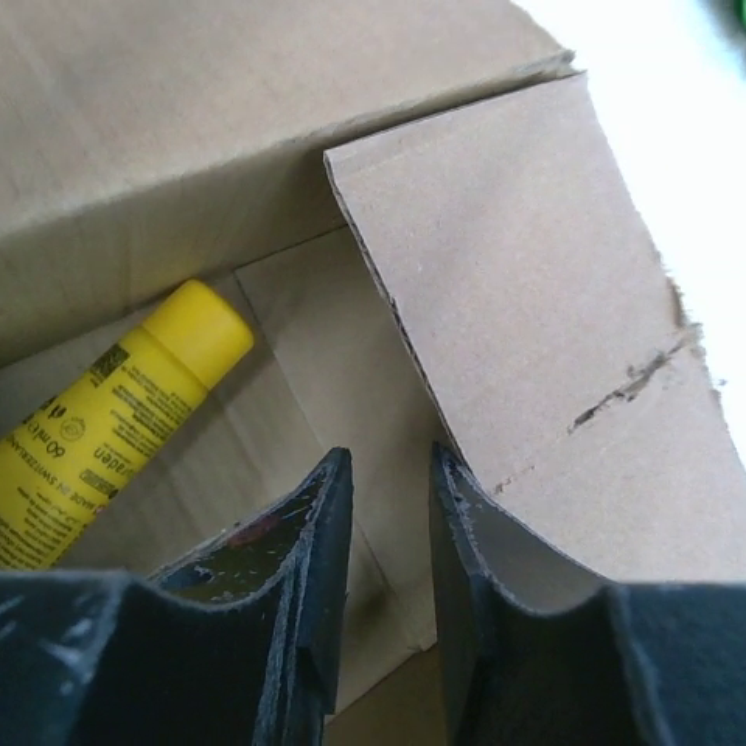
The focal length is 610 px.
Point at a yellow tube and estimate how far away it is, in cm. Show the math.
Position in the image: (14, 508)
Endpoints: (44, 405), (115, 491)
Apparent size = √((115 - 44)² + (491 - 405)²) = 112 px
Actual size ≈ 3.0 cm
Depth = focal length · actual size / apparent size = 610 · 3.0 / 112 = 16.3 cm
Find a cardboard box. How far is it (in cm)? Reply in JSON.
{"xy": [112, 151], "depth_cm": 10.7}
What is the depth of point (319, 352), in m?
0.227
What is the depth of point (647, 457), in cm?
13.9
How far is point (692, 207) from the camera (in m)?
0.322
